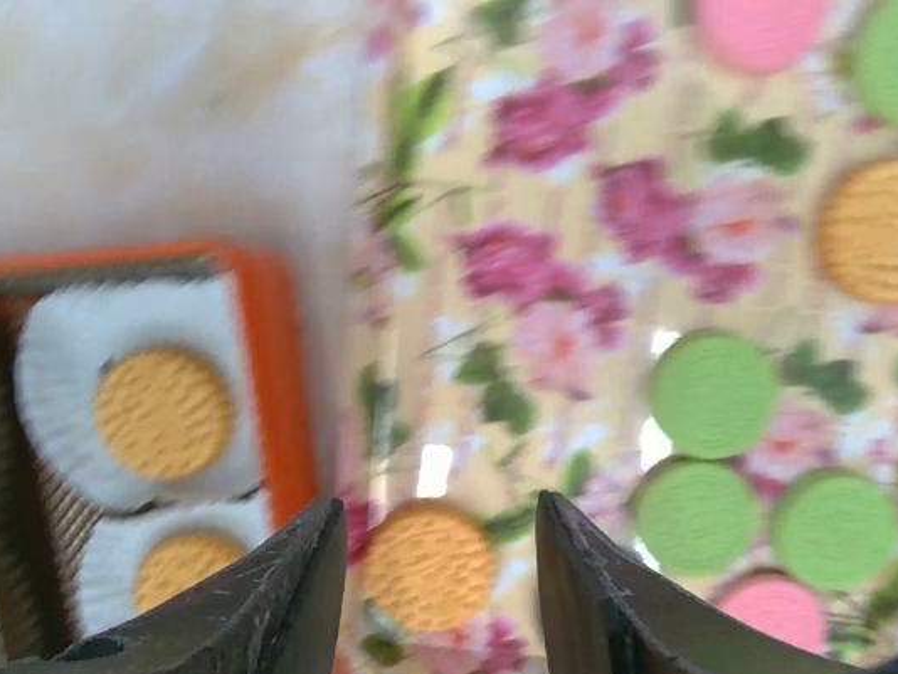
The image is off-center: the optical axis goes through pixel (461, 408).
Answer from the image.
Q: Estimate the orange cookie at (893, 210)'s position minus the fingertip point, component-wise along the camera axes x right, y down, z forward, in mm.
A: [151, -87, 95]
